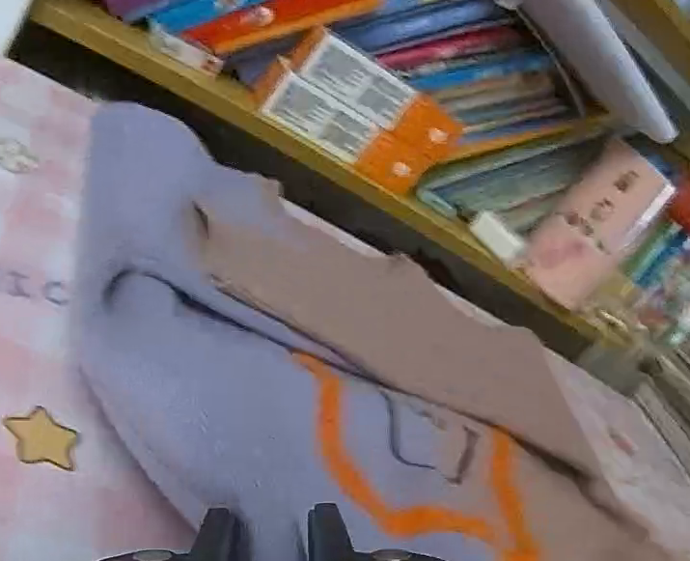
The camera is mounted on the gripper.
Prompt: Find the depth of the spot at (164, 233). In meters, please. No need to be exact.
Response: 0.33 metres

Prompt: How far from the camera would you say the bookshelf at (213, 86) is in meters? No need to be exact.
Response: 0.51 metres

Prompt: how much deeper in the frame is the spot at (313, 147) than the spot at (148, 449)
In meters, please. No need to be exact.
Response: 0.33 metres

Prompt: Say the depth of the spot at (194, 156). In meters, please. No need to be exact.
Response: 0.39 metres

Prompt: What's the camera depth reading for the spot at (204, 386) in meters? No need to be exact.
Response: 0.26 metres

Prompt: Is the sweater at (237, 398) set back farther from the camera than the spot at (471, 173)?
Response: no

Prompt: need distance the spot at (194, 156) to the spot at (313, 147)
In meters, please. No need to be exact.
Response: 0.17 metres

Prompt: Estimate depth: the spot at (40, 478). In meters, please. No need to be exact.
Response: 0.19 metres

